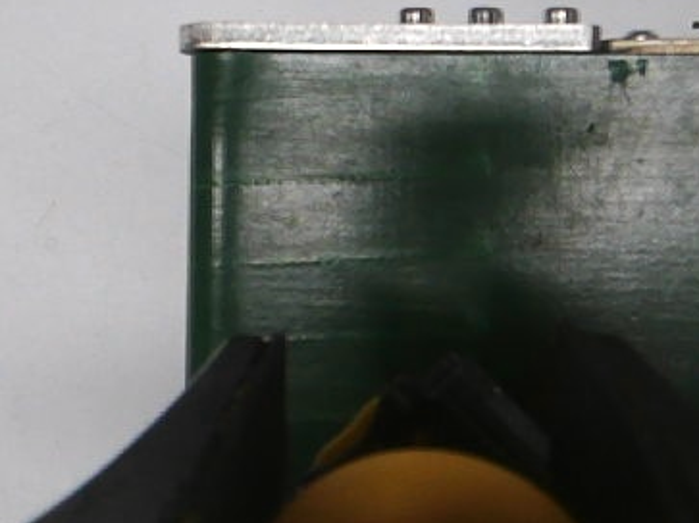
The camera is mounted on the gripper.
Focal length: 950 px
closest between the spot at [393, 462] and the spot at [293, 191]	The spot at [393, 462]
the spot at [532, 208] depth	17.4 cm
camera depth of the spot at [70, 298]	26.1 cm
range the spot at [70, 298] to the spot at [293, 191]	10.5 cm
